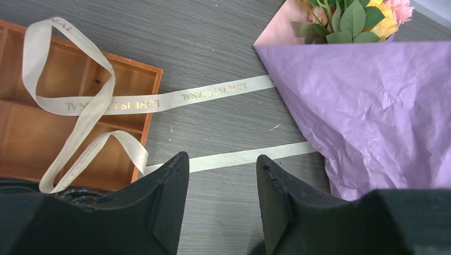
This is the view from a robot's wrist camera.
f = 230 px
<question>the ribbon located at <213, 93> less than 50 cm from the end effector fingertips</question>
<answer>yep</answer>
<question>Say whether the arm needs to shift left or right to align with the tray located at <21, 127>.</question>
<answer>left</answer>
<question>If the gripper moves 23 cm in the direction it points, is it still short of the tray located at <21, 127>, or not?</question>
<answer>nope</answer>
